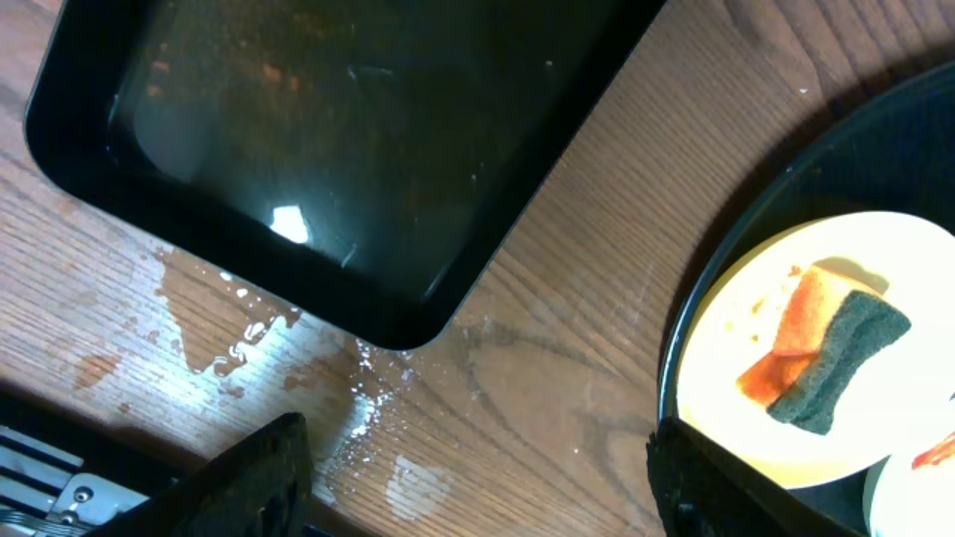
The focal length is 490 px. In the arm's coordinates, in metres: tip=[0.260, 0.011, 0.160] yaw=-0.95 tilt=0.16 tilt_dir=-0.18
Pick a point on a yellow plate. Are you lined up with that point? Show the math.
Yellow plate: pixel (890, 248)
Where the gripper would land: (442, 226)
Error right in the picture ≈ 0.247 m
Error up in the picture ≈ -0.012 m
Picture right, in the arm's axes = (cos(yaw), sin(yaw)) = (cos(-0.95), sin(-0.95)) = (0.582, -0.813)
Picture up, in the arm's axes = (-sin(yaw), cos(yaw)) = (0.813, 0.582)
Move = error right · picture right + error up · picture up = 0.247 · (0.582, -0.813) + (-0.012) · (0.813, 0.582) = (0.134, -0.208) m
Target = tip + move = (0.260, 0.011) + (0.134, -0.208) = (0.394, -0.197) m
Length of the move = √(0.134² + (-0.208)²) = 0.247 m
Lined up (within 0.02 m)? 0.247 ≥ 0.02, so no
